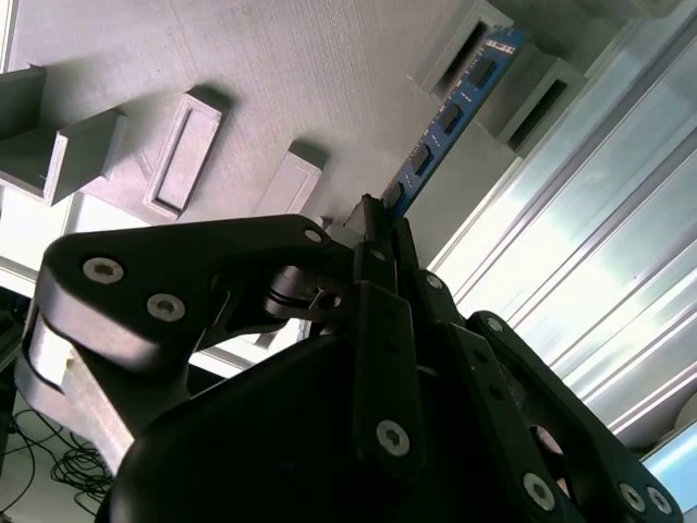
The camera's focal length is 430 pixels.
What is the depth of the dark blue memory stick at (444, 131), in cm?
13.2
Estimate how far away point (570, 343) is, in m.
0.256
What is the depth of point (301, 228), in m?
0.113
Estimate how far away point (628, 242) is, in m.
0.220
